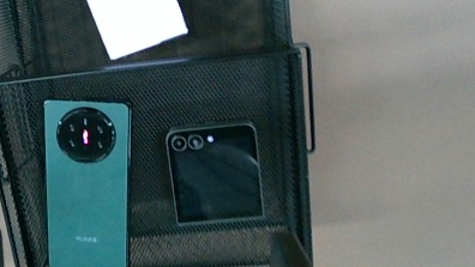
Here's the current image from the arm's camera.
> If the small black phone at <214, 173> stays put and the longer green phone at <86, 187> is nudged so they separate, which way is the longer green phone at <86, 187> nudged, right or left, as the camera sees it?
(A) right
(B) left
B
> To centre the pale lilac-white phone at <133, 0> in view, should the wrist camera pan right or left?
(A) right
(B) left
B
> If the small black phone at <214, 173> had been mistakenly moved to exactly where the pale lilac-white phone at <133, 0> is, which way would it need to go back in the image, right or left?
(A) left
(B) right
B
